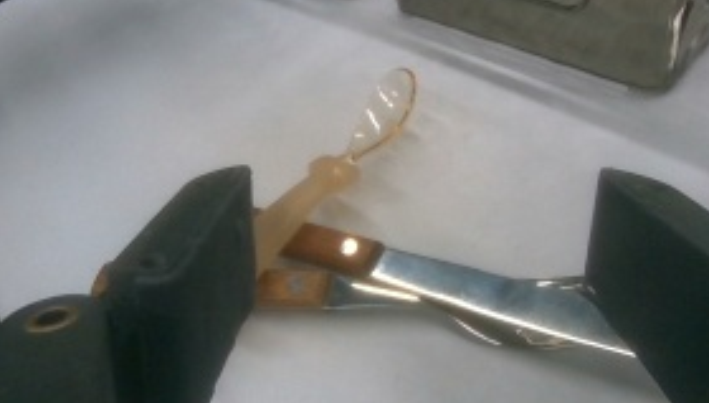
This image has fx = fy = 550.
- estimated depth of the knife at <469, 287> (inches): 6.8
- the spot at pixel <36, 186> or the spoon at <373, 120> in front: spoon at <373, 120>
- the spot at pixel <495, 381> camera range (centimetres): 16.5
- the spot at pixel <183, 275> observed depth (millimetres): 68
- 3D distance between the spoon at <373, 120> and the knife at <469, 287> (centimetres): 10.0
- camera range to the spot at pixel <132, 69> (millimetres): 335
